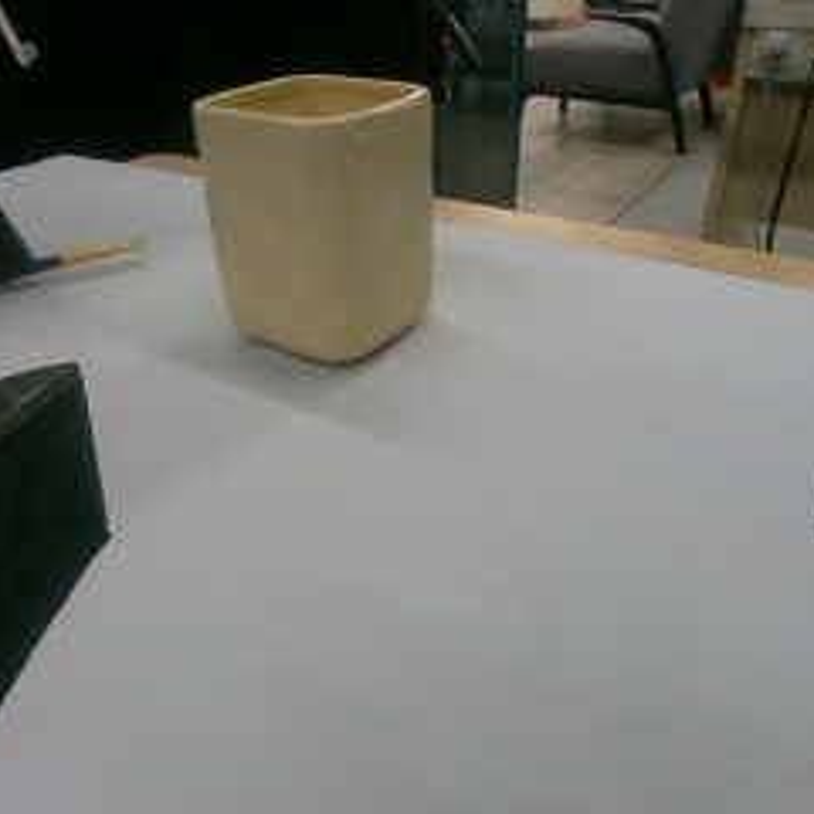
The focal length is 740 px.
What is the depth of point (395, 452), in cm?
28.9
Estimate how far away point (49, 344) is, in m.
0.371
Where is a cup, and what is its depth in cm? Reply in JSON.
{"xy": [317, 144], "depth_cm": 28.0}
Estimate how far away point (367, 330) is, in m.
0.334
